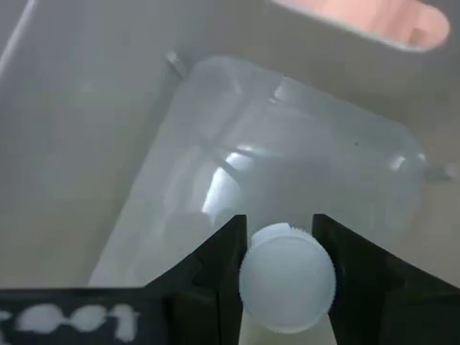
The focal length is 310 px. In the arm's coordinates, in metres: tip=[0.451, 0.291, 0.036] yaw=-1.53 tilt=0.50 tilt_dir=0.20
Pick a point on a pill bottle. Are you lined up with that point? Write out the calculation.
Pill bottle: at (287, 278)
Where the gripper would land: (284, 229)
Offset right in the picture ~ 0.001 m
Offset up in the picture ~ -0.011 m
Picture right, in the arm's axes = (cos(yaw), sin(yaw)) = (cos(-1.53), sin(-1.53)) = (0.041, -0.999)
Picture up, in the arm's axes = (-sin(yaw), cos(yaw)) = (0.999, 0.041)
Move = offset right * picture right + offset up * picture up = 0.001 * (0.041, -0.999) + (-0.011) * (0.999, 0.041) = (-0.011, -0.001) m
Goal = tip + move = (0.451, 0.291) + (-0.011, -0.001) = (0.440, 0.290) m
Distance to move = sqrt((-0.011)**2 + (-0.001)**2) = 0.011 m
Lined up (within 0.02 m)? 0.011 < 0.02, so yes
